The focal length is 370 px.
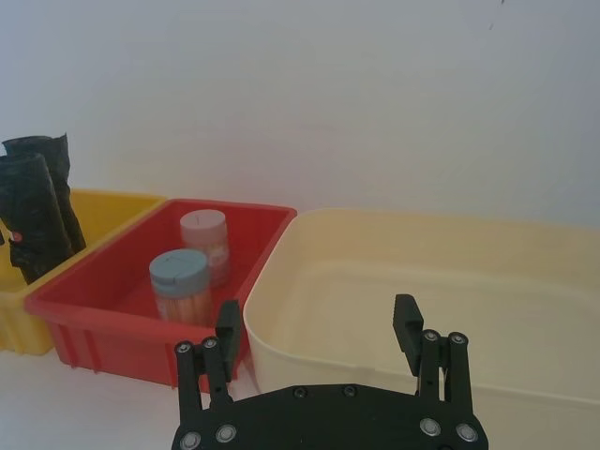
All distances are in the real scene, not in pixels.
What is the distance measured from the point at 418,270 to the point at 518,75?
244mm

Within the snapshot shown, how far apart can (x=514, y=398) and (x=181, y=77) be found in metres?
0.499

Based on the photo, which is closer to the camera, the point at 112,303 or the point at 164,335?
the point at 164,335

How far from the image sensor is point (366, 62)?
1.417 feet

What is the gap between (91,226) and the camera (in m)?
0.535

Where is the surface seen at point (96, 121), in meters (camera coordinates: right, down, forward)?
(-0.308, -0.155, 0.547)

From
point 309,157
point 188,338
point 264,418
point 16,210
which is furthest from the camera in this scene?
point 309,157

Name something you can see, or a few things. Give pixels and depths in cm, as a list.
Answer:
- cream tub (441,282): 43.1 cm

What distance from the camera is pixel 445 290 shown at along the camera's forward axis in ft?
1.376

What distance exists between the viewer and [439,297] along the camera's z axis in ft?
1.345

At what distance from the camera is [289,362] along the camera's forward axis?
213 mm

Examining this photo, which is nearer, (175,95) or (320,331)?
(320,331)

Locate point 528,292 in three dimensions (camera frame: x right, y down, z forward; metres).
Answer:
(0.256, 0.076, 0.413)

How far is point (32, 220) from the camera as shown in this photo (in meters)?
0.338

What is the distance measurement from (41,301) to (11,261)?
96 mm

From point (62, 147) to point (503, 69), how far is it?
0.468 m

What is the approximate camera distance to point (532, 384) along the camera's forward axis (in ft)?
1.024

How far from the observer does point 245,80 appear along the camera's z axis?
476 mm
